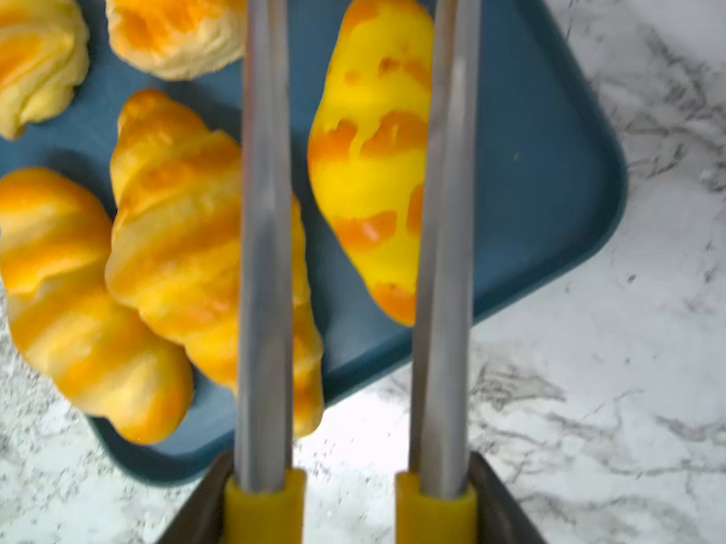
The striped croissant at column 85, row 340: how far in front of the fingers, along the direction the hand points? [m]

Along where the gripper points, the separation between its tips and the striped croissant at column 85, row 340 is 0.080 m.

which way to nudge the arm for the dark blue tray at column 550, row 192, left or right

To line up with the dark blue tray at column 550, row 192, the gripper must shift right.

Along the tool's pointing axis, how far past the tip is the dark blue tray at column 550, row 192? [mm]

The approach depth from the fingertips to the dark blue tray at column 550, row 192 is about 119 mm.

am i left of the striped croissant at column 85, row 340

No

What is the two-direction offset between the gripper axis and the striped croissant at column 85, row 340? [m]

To line the gripper up with the striped croissant at column 85, row 340 in its own frame, it should move 0.113 m left and 0.030 m down.

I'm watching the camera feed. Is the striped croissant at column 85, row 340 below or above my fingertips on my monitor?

In the picture, the striped croissant at column 85, row 340 is above the fingertips.

